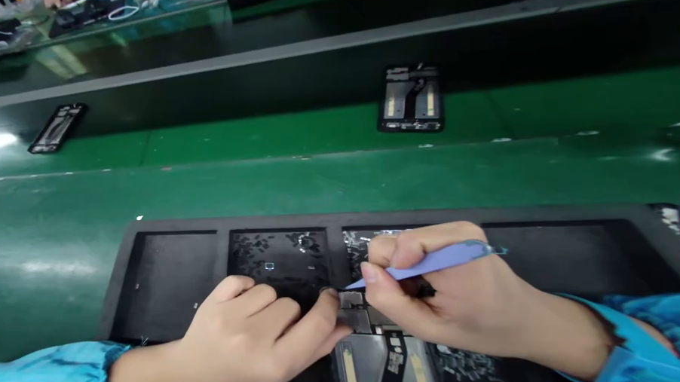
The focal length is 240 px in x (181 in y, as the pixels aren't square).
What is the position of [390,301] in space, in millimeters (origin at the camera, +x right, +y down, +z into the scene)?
(28, 87, 159)

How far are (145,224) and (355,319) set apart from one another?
0.253 meters

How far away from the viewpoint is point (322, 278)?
0.808 ft

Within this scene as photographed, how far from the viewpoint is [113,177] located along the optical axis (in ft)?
0.933

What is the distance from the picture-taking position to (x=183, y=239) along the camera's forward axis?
24.4 cm

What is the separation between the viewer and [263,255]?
0.818 feet

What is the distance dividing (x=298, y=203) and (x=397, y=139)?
0.586 feet

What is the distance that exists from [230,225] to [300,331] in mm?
148

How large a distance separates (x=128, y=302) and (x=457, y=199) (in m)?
0.393

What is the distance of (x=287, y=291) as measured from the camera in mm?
236

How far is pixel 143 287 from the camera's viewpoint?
204 mm

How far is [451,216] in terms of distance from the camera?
0.945 feet

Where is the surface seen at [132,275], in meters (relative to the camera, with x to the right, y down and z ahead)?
(-0.231, 0.132, 0.208)

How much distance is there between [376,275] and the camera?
0.169 metres

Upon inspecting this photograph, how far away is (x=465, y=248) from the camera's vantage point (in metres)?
0.136

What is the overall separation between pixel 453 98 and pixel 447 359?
40.1 cm

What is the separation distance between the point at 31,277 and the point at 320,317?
39.4 cm

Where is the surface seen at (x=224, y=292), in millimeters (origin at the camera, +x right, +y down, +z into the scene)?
(-82, 102, 159)
